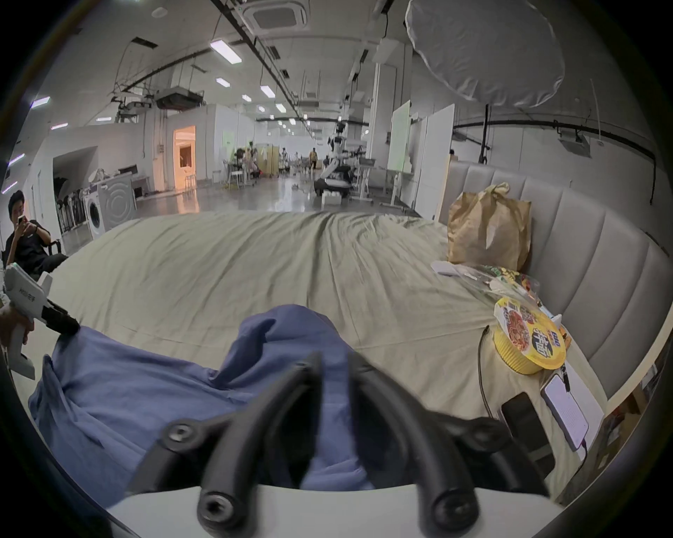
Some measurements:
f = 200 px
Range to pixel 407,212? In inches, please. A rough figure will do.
131 in

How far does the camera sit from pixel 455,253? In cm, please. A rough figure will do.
54 cm

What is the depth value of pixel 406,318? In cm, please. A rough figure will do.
34 cm

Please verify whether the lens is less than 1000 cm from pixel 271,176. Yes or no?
yes

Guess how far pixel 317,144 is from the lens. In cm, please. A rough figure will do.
591 cm

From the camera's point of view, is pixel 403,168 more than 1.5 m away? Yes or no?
yes

